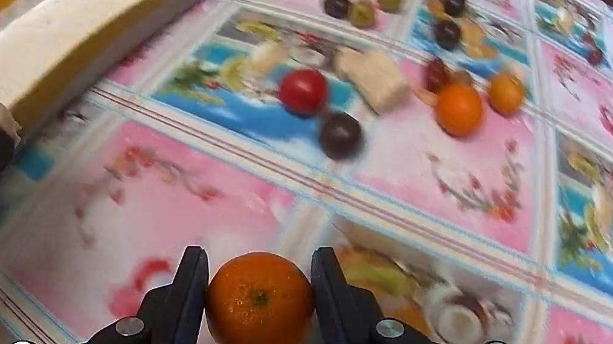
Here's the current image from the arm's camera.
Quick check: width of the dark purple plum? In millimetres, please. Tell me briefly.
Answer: Close to 26 mm.
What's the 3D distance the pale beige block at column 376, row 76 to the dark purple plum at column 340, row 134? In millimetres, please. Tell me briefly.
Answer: Just about 50 mm.
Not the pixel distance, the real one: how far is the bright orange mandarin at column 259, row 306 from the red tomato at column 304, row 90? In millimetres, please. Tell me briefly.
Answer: Close to 146 mm.
